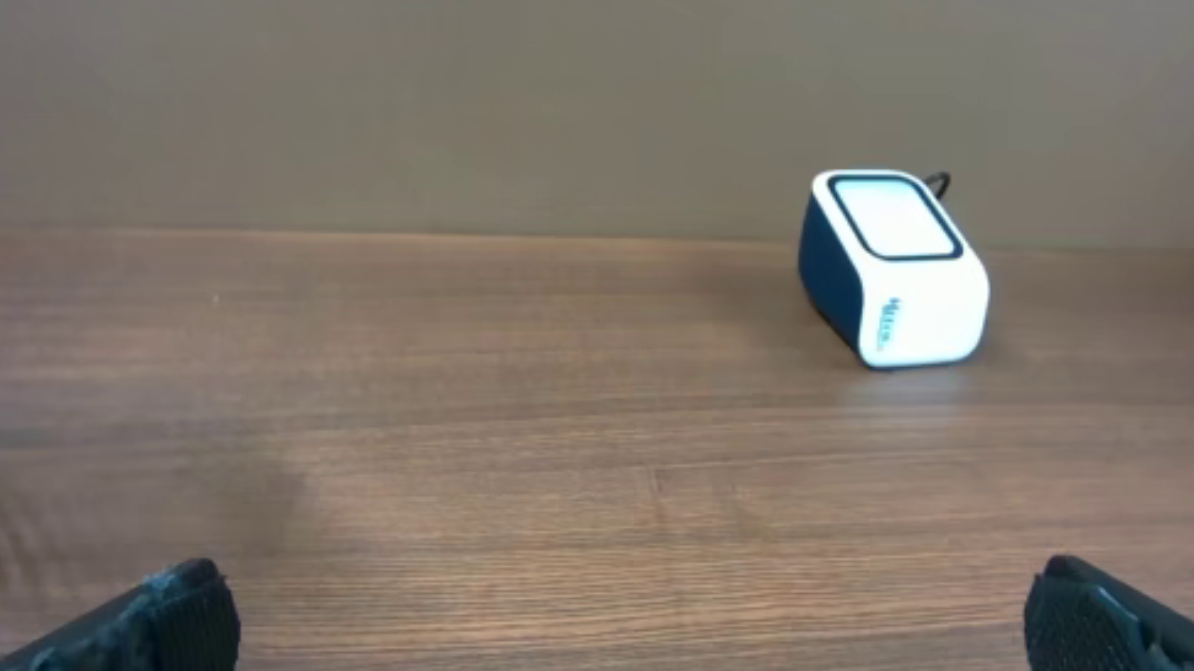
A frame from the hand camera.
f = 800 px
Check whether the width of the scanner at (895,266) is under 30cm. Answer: yes
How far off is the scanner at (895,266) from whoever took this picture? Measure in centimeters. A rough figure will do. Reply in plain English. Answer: The camera is separated from the scanner at (895,266) by 48cm.
